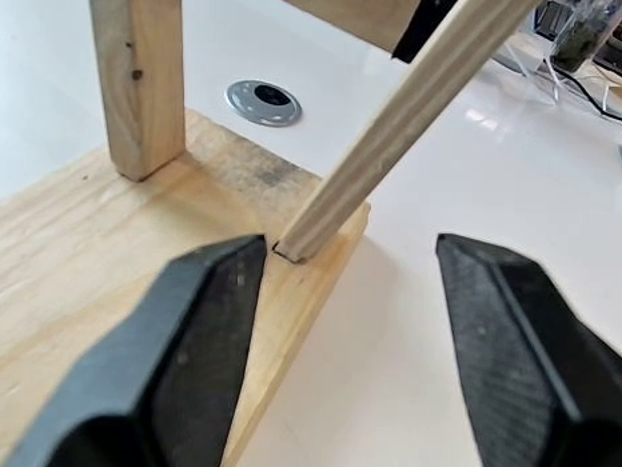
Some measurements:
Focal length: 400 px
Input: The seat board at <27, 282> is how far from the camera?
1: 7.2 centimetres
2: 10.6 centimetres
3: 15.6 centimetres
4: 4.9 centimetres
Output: 3: 15.6 centimetres
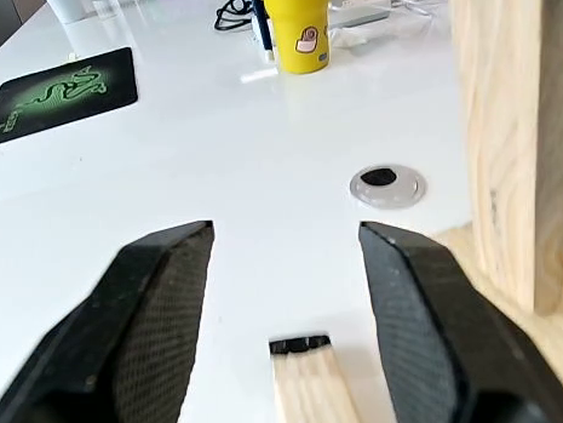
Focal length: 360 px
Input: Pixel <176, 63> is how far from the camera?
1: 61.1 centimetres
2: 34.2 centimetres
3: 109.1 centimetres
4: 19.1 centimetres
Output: 1: 61.1 centimetres
